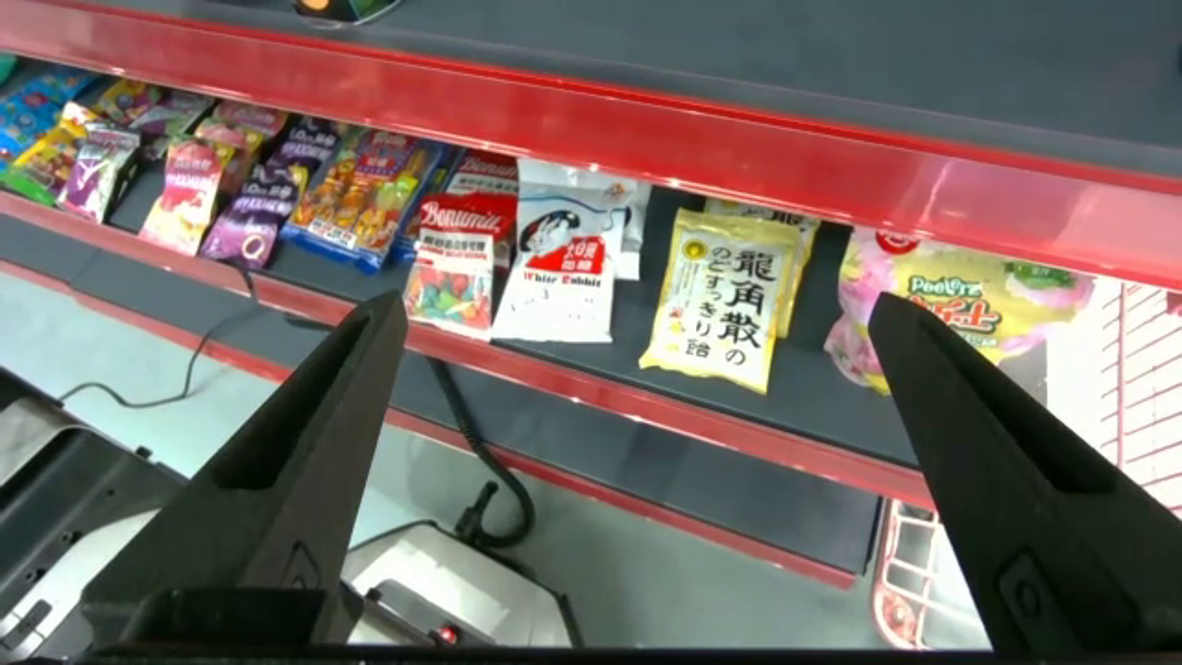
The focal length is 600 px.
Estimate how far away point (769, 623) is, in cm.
99.6
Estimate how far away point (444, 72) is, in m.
0.283
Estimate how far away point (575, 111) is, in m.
0.267
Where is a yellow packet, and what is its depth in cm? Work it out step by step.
Position in the image: (732, 252)
Opposite edges: (663, 284), (778, 311)
Span in the image = √((778 − 663)² + (311 − 284)²) = 118 px
Physical span ≈ 12.5 cm
Distance from the camera = focal length × physical span ÷ span in the image = 600 × 12.5 ÷ 118 = 63.6 cm
